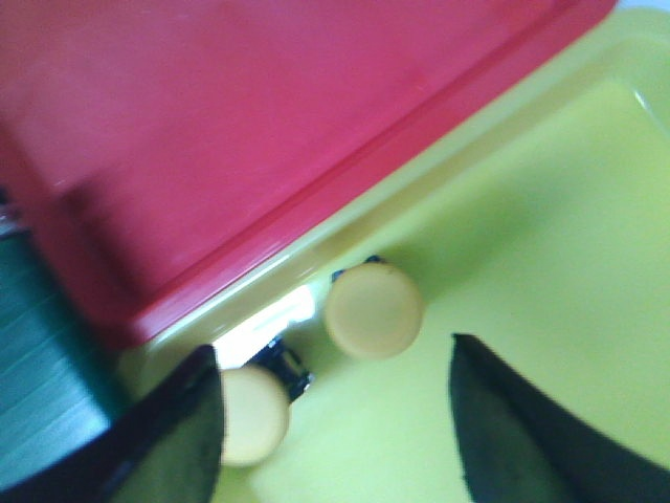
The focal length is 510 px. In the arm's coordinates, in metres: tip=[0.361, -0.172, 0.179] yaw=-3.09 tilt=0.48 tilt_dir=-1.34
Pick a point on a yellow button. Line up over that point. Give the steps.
Yellow button: pixel (373, 314)
Where the gripper would land: (363, 346)
Offset right in the image ≈ 0.005 m
Offset up in the image ≈ 0.012 m
Image right, in the arm's axes = (cos(yaw), sin(yaw)) = (cos(-3.09), sin(-3.09)) = (-0.999, -0.052)
Image up, in the arm's axes = (-sin(yaw), cos(yaw)) = (0.052, -0.999)
Move = offset right · image right + offset up · image up = 0.005 · (-0.999, -0.052) + 0.012 · (0.052, -0.999) = (-0.004, -0.012) m
Target = tip + move = (0.361, -0.172) + (-0.004, -0.012) = (0.357, -0.184) m
Distance to move = √((-0.004)² + (-0.012)²) = 0.013 m
Lined up before moving (within 0.02 m)? 0.013 < 0.02, so yes
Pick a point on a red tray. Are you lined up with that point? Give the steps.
Red tray: pixel (180, 135)
Where the gripper would land: (363, 346)
Offset right in the image ≈ -0.102 m
Offset up in the image ≈ 0.110 m
Image right, in the arm's axes = (cos(yaw), sin(yaw)) = (cos(-3.09), sin(-3.09)) = (-0.999, -0.052)
Image up, in the arm's axes = (-sin(yaw), cos(yaw)) = (0.052, -0.999)
Move = offset right · image right + offset up · image up = -0.102 · (-0.999, -0.052) + 0.110 · (0.052, -0.999) = (0.108, -0.105) m
Target = tip + move = (0.361, -0.172) + (0.108, -0.105) = (0.469, -0.277) m
Distance to move = √(0.108² + (-0.105)²) = 0.151 m
Lined up (within 0.02 m)? 0.151 ≥ 0.02, so no
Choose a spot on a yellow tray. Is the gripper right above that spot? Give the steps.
Yellow tray: pixel (527, 224)
Where the gripper would land: (363, 346)
Offset right in the image ≈ 0.084 m
Offset up in the image ≈ 0.056 m
Image right, in the arm's axes = (cos(yaw), sin(yaw)) = (cos(-3.09), sin(-3.09)) = (-0.999, -0.052)
Image up, in the arm's axes = (-sin(yaw), cos(yaw)) = (0.052, -0.999)
Move = offset right · image right + offset up · image up = 0.084 · (-0.999, -0.052) + 0.056 · (0.052, -0.999) = (-0.081, -0.060) m
Target = tip + move = (0.361, -0.172) + (-0.081, -0.060) = (0.280, -0.232) m
Distance to move = √((-0.081)² + (-0.060)²) = 0.101 m
Lined up (within 0.02 m)? 0.101 ≥ 0.02, so no
